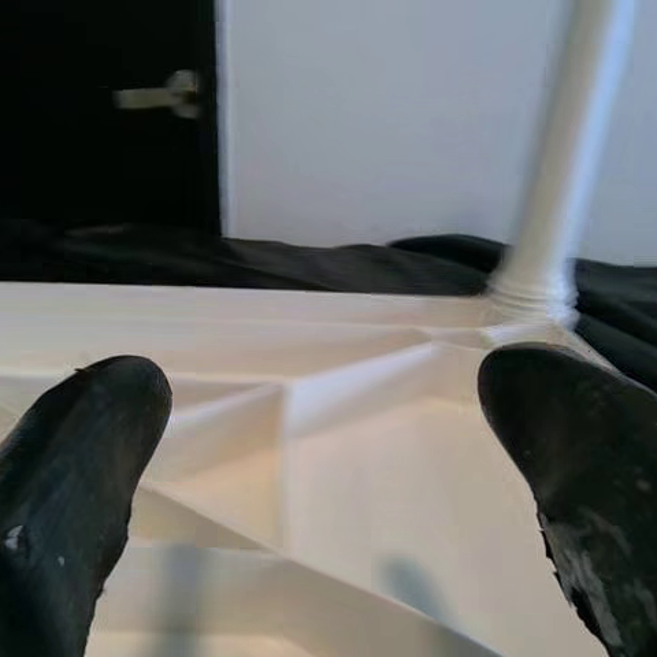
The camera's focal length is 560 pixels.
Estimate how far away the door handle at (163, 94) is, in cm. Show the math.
Physical size: about 12.2 cm
Endpoints: (112, 94), (197, 94)
Size in the image = 197 - 112 = 85 px
Distance from the camera = focal length * physical size / size in the image = 560 * 12.2 / 85 = 80.4 cm
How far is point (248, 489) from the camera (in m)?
0.21
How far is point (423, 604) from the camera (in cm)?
15.9
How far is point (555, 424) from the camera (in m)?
0.08
